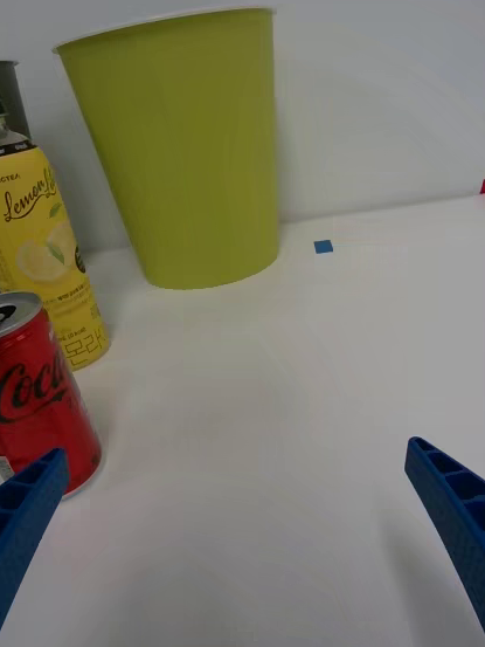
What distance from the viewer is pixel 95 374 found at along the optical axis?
0.351 m

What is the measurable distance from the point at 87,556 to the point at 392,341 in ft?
0.775

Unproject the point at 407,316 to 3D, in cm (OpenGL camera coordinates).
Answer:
(12.8, 0.5, -35.6)

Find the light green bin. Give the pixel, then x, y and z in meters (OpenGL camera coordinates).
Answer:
(181, 146), at (-0.052, 0.150, -0.389)

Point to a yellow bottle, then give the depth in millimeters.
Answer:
(30, 243), 309 millimeters

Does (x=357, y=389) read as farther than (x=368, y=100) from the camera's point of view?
No

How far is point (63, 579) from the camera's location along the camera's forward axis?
205mm

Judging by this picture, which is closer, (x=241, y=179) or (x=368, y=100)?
(x=241, y=179)

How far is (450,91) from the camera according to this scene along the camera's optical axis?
0.533 metres

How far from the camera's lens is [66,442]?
23.3 cm

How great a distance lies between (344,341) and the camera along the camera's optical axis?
340 millimetres

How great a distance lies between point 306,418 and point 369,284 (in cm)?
18.4

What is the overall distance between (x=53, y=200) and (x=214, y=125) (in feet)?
0.501

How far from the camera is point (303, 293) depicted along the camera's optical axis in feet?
1.372

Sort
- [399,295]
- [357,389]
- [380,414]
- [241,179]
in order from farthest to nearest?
[241,179]
[399,295]
[357,389]
[380,414]

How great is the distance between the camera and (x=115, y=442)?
280mm

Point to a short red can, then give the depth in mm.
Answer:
(28,394), 212 mm

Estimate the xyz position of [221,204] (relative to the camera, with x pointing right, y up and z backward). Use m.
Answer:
(-0.019, 0.110, -0.423)

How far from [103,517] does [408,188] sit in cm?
53.2

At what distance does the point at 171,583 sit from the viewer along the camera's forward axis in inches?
7.74
